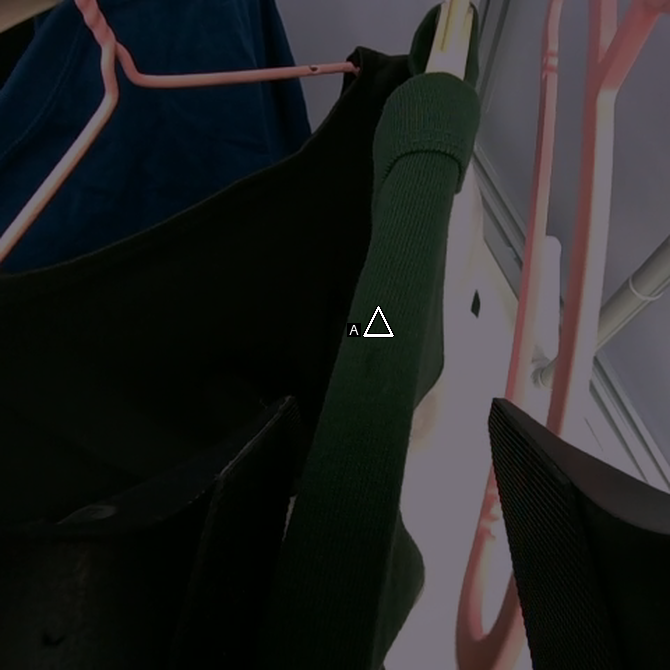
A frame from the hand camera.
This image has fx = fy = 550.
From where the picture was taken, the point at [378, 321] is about 12 cm away.
